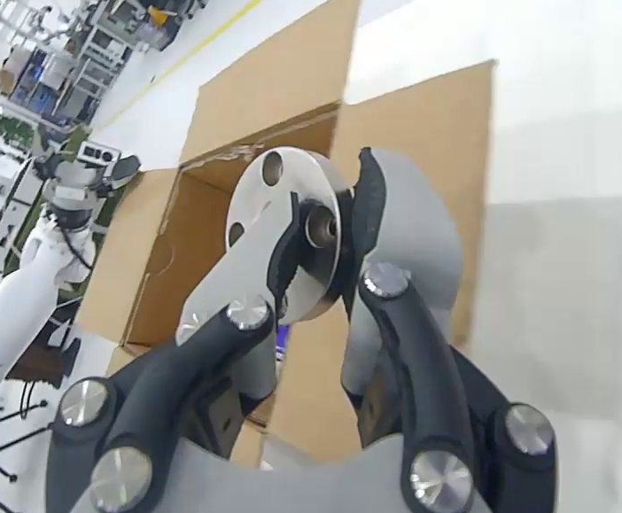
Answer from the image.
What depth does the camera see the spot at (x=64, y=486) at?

Estimated at 6.7 cm.

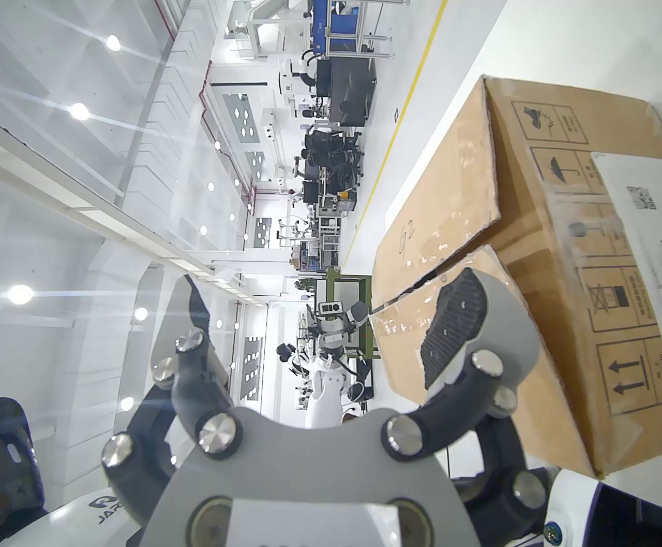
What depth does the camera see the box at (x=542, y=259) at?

Estimated at 13.2 cm.

